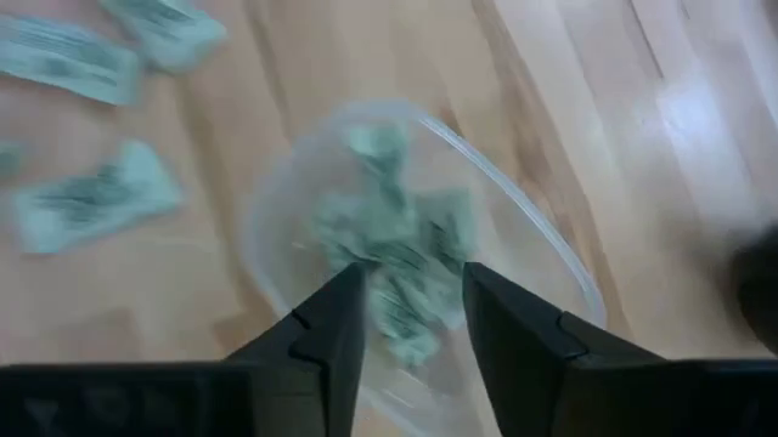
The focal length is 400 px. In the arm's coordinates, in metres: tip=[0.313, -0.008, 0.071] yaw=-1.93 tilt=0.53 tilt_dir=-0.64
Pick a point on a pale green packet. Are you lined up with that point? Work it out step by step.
Pale green packet: at (55, 55)
Spot straight below the gripper: (383, 280)
Offset right in the image: about -0.146 m
Offset up in the image: about 0.096 m
Image right, in the arm's axes = (cos(yaw), sin(yaw)) = (cos(-1.93), sin(-1.93)) = (-0.352, -0.936)
Image up, in the arm's axes = (-sin(yaw), cos(yaw)) = (0.936, -0.352)
Move = offset right * image right + offset up * image up = -0.146 * (-0.352, -0.936) + 0.096 * (0.936, -0.352) = (0.141, 0.103) m
Target = tip + move = (0.313, -0.008) + (0.141, 0.103) = (0.454, 0.095) m
Length of the move = sqrt(0.141^2 + 0.103^2) = 0.175 m
Lined up (within 0.02 m)? 0.175 >= 0.02, so no
